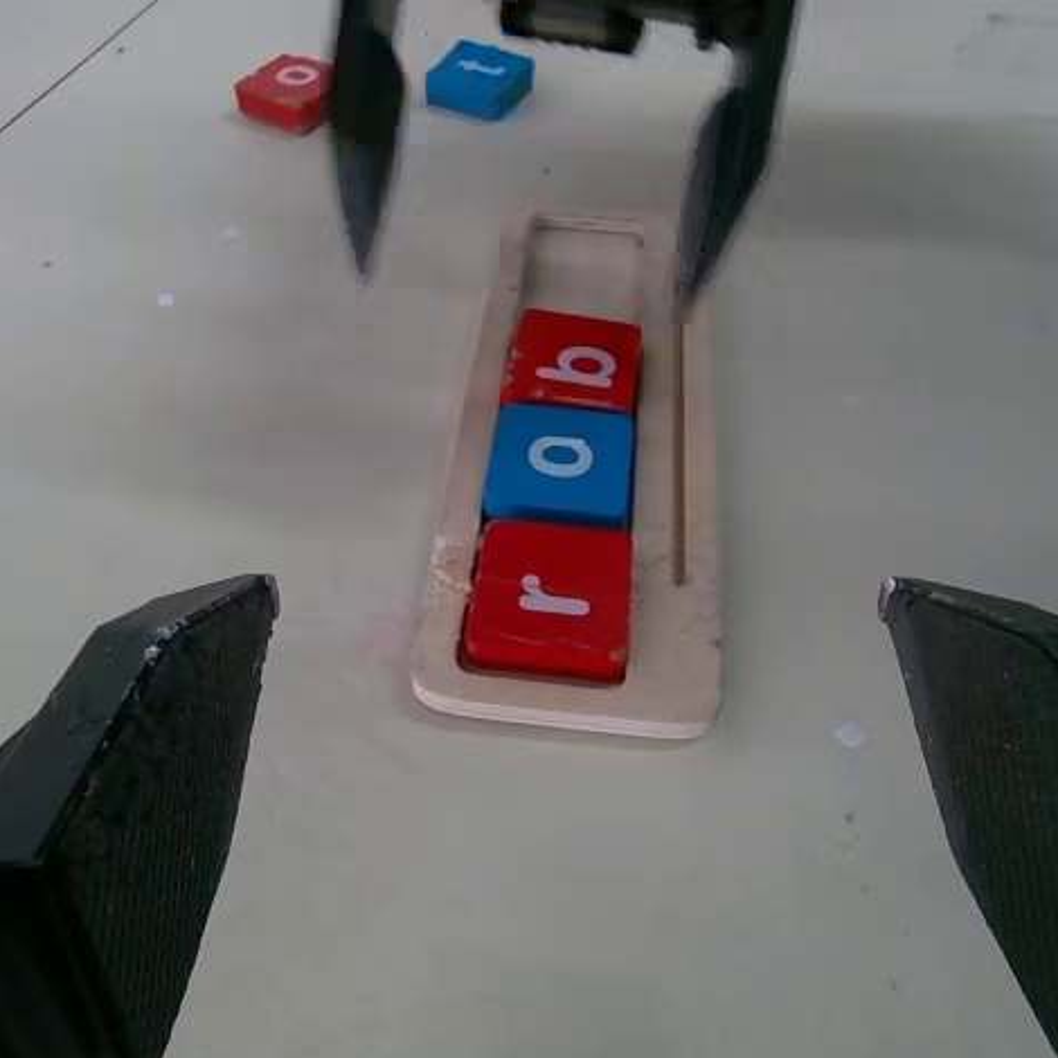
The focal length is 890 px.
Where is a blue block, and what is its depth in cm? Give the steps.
Position in the image: (476, 75)
Edges: (430, 67), (525, 94)
Span in the image = √((525 − 430)² + (94 − 67)²) = 99 px
Real span ≈ 3.4 cm
Distance from the camera = focal length × real span / span in the image = 890 × 3.4 / 99 = 30.6 cm
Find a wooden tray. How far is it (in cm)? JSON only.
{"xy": [698, 665], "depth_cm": 16.8}
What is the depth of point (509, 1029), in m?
0.13
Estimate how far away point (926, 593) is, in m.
0.09
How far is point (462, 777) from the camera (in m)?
0.15
